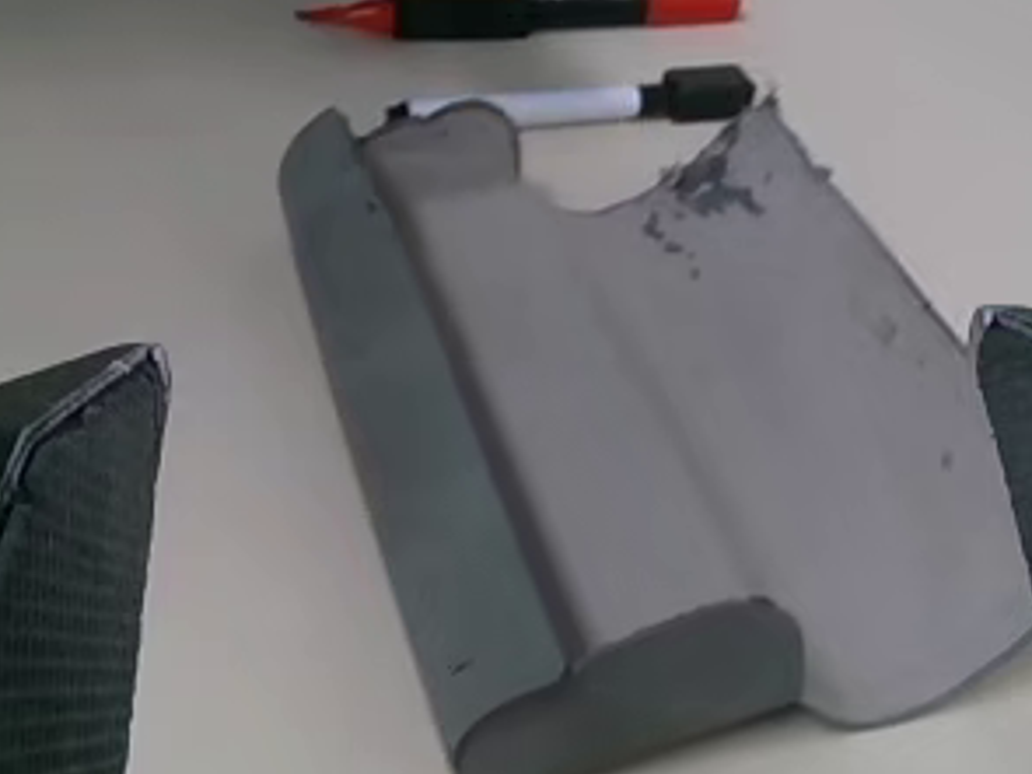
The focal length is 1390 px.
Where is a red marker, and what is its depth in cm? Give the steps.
Location: (425, 8)
Endpoints: (302, 12), (739, 12)
Size in the image = 739 - 302 = 437 px
Actual size: about 13.8 cm
Depth = focal length * actual size / size in the image = 1390 * 13.8 / 437 = 43.9 cm
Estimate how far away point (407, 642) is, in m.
0.239
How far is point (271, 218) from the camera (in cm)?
32.9
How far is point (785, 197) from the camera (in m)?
0.318
